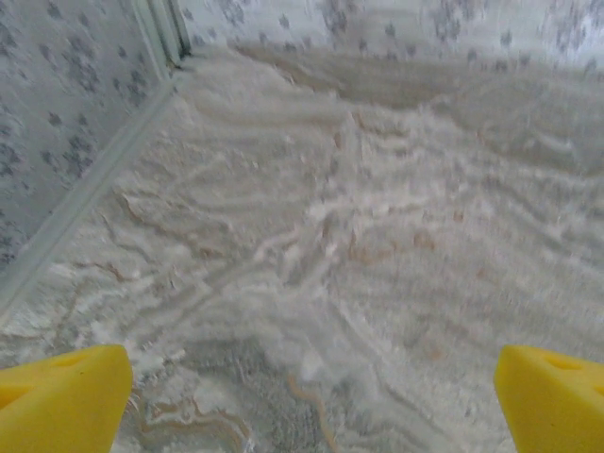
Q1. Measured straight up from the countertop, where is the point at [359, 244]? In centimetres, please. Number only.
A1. 0.0

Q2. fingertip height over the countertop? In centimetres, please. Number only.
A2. 10.6

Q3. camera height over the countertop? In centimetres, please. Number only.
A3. 20.2

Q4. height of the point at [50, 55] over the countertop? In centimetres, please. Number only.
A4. 5.1

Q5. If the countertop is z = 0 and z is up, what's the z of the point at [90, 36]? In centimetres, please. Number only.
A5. 4.3

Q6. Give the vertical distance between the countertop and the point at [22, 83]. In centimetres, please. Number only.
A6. 4.9

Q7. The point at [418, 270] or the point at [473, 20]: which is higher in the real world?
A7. point at [473, 20]

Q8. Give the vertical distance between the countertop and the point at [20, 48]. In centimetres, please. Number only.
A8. 6.8

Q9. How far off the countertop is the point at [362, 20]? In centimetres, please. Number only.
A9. 2.4

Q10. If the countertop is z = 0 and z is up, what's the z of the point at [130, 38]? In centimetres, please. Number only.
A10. 1.5

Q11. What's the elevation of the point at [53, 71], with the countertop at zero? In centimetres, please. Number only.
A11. 4.1

